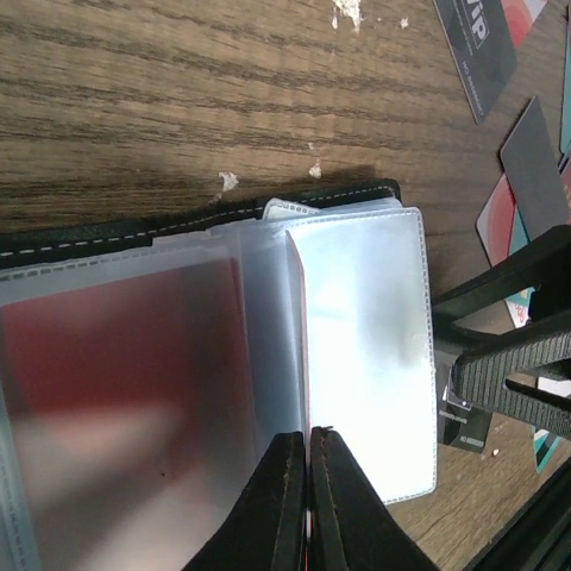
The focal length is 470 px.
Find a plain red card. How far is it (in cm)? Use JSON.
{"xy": [124, 374], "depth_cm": 10.2}
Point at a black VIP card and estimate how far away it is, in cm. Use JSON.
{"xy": [475, 24], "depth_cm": 20.5}
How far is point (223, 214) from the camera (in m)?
0.13
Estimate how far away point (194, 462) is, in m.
0.12
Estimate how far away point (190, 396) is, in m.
0.11
